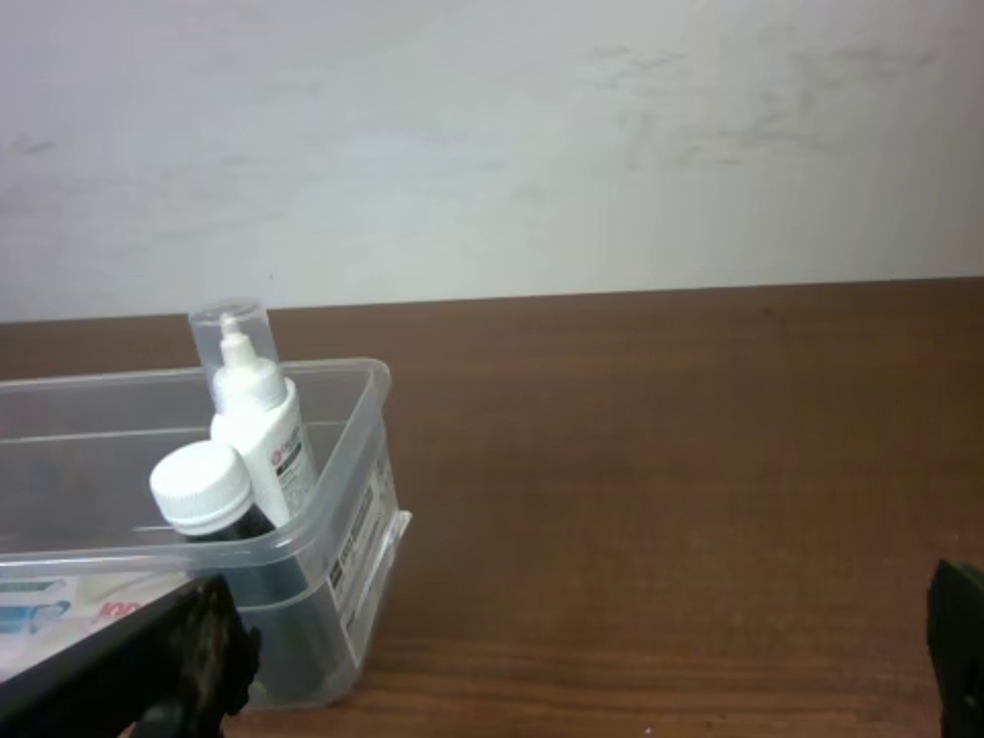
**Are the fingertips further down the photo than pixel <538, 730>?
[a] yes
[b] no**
b

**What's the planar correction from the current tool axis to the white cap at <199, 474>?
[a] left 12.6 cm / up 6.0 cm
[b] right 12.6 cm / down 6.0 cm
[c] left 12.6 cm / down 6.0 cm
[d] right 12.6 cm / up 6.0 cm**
c

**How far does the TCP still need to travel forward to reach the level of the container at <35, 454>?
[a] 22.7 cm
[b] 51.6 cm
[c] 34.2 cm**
a

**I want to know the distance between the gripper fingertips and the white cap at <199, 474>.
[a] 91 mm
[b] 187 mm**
b

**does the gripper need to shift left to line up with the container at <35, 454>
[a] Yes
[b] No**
a

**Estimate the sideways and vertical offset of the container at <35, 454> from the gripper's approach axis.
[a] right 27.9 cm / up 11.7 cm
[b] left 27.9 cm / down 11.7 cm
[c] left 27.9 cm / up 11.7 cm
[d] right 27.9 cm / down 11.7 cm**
b

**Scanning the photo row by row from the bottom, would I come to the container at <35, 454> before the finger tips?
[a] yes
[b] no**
b

